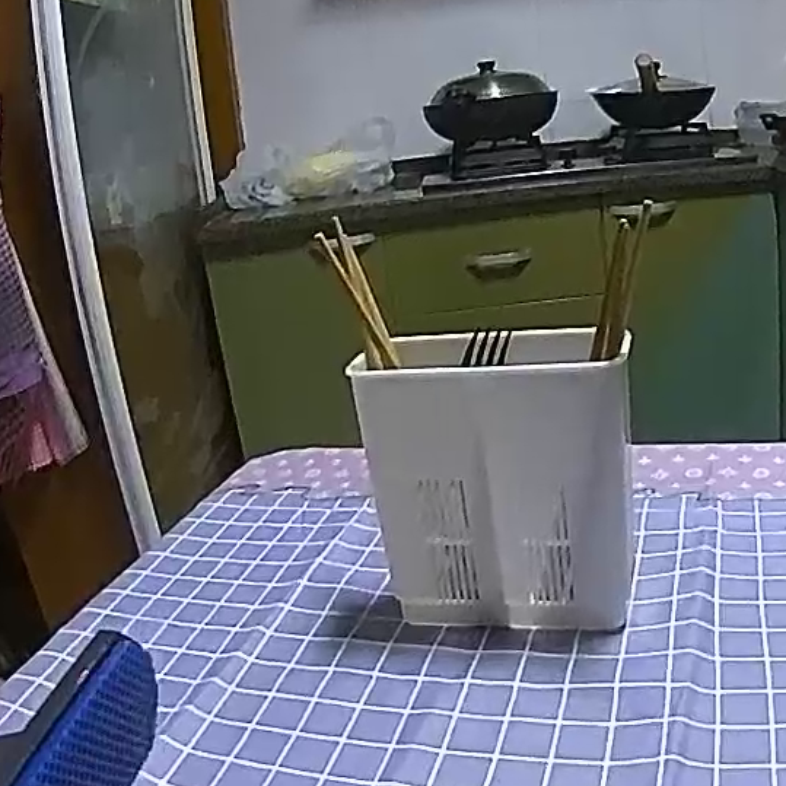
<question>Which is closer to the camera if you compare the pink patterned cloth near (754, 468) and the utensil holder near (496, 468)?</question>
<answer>The utensil holder</answer>
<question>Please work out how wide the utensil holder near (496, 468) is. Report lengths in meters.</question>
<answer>Approx. 0.138 meters</answer>
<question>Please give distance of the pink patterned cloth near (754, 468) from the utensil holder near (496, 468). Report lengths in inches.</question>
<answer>Approx. 11.0 inches</answer>
